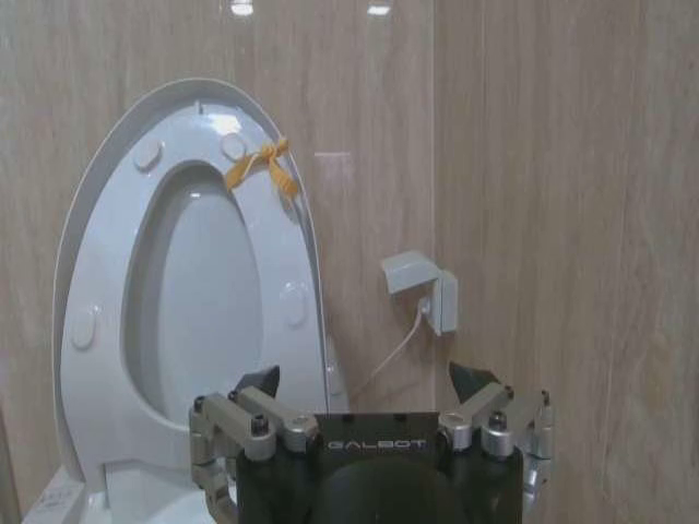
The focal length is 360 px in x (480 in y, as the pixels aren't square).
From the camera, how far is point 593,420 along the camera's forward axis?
410mm

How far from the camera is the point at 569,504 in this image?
0.455 metres

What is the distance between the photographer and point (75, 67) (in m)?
0.768

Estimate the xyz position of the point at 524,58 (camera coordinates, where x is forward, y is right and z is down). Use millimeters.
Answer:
(519, 258, -232)

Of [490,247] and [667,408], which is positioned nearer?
[667,408]

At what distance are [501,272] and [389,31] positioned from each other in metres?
0.508

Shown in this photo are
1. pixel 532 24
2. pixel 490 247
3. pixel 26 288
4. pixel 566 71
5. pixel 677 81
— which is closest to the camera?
pixel 677 81

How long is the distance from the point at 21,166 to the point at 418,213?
0.910 meters

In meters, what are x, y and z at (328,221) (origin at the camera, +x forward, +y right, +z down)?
(0.856, -0.057, -0.083)

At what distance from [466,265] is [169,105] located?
577mm

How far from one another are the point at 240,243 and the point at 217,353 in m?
0.139

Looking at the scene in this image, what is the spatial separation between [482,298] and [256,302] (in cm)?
41.0

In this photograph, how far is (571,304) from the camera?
1.438 feet

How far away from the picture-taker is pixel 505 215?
578mm

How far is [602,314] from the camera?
1.291ft

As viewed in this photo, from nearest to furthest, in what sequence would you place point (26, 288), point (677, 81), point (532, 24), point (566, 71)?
point (677, 81), point (566, 71), point (532, 24), point (26, 288)

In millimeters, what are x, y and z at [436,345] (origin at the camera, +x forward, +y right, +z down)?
(894, 215, 150)

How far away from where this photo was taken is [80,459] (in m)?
0.514

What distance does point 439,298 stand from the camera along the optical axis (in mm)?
758

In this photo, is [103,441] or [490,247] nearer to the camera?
[103,441]

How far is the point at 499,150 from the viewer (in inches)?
23.18

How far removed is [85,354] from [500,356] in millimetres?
644
